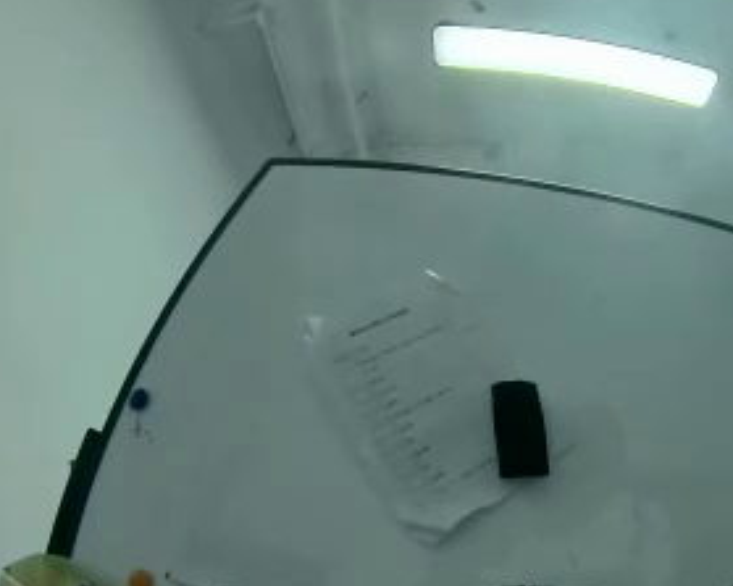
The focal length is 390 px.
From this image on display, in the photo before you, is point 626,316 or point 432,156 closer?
point 626,316

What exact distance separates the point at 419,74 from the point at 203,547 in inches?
100.78

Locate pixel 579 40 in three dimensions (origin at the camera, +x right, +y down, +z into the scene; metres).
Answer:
(0.742, -1.072, 1.387)

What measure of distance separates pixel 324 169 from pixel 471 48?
4.063 ft

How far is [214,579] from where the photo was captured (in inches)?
15.85

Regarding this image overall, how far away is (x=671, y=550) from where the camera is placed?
0.263m

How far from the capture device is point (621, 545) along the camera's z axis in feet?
0.940

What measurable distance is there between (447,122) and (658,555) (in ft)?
8.789

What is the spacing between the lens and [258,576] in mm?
391

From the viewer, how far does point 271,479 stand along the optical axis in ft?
1.465

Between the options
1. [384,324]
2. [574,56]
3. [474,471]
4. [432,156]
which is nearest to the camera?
[474,471]

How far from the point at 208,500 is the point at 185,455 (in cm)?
6.7

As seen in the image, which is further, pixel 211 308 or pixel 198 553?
pixel 211 308

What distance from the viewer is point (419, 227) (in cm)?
63.5

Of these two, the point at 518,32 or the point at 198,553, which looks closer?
the point at 198,553

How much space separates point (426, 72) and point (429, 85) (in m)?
0.085

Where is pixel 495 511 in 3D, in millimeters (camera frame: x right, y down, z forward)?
(121, 222, 350)

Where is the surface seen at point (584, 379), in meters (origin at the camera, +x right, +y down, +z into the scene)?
(0.256, 0.097, 0.416)

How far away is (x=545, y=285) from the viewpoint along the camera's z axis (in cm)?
52.0

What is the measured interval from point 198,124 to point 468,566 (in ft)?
7.748

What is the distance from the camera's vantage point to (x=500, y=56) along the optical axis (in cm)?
157.9

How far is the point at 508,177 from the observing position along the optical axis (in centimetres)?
69.1

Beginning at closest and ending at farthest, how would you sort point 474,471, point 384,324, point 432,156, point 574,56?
point 474,471
point 384,324
point 574,56
point 432,156
